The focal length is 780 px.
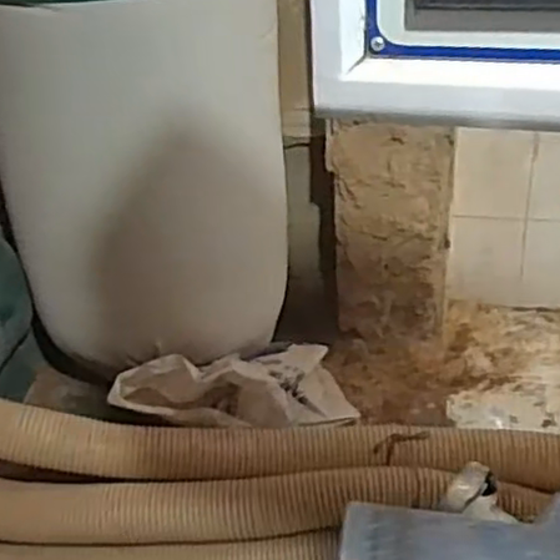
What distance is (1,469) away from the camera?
4.976 feet

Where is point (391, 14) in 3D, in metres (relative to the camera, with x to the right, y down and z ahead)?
(0.063, -0.151, 0.435)

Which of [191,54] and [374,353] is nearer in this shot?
[191,54]

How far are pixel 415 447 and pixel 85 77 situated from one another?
91.8 cm

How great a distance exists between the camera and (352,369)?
6.678 ft

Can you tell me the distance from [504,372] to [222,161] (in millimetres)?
957

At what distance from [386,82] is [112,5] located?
0.955m

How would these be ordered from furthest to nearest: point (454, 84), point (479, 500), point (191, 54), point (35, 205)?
point (35, 205) → point (191, 54) → point (479, 500) → point (454, 84)

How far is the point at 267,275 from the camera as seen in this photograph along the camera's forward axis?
5.800 feet

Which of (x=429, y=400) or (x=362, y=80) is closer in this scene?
(x=362, y=80)

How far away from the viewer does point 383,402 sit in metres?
2.001

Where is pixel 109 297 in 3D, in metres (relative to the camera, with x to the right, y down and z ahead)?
(-0.343, 0.033, 1.572)

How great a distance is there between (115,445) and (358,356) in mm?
743

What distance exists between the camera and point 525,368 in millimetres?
2112

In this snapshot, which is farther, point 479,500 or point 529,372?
point 529,372

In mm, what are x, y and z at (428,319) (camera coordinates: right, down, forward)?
(374, 97, 2007)

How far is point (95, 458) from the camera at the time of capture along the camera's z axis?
1499 mm

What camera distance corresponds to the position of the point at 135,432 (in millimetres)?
1513

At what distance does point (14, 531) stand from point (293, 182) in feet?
3.593

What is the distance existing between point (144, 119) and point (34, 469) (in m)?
0.694

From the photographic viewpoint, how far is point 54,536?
1.519 metres

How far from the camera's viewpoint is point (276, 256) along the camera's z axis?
1.792 metres

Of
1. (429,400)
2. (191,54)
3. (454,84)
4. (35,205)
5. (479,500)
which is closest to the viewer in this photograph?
(454,84)
